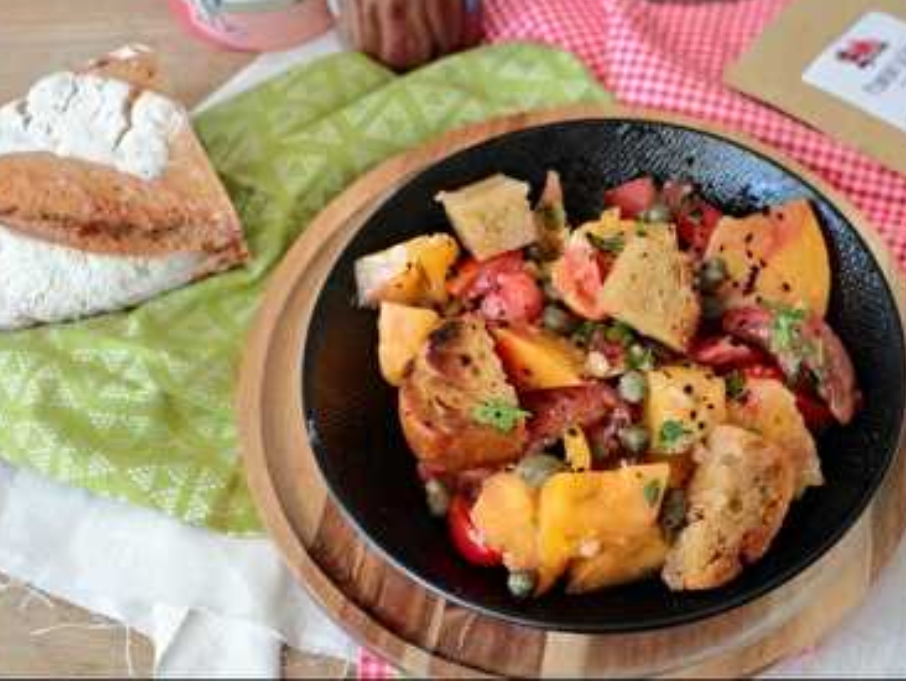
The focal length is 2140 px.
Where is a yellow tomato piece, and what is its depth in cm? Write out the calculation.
Pixel: (595, 513)
Opposite edges: (538, 548), (669, 469)
Span in the image = sqrt((669 - 538)^2 + (548 - 469)^2) = 153 px
Actual span: about 5.7 cm
Depth = focal length * actual span / span in the image = 2140 * 5.7 / 153 = 79.7 cm
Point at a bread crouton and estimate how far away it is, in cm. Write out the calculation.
Pixel: (729, 508)
Opposite edges: (691, 588), (761, 439)
Span in the image = sqrt((761 - 691)^2 + (588 - 439)^2) = 165 px
Actual span: about 6.2 cm
Depth = focal length * actual span / span in the image = 2140 * 6.2 / 165 = 80.4 cm
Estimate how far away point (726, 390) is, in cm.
84.3
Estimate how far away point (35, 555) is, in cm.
89.7
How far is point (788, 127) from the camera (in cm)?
101.1
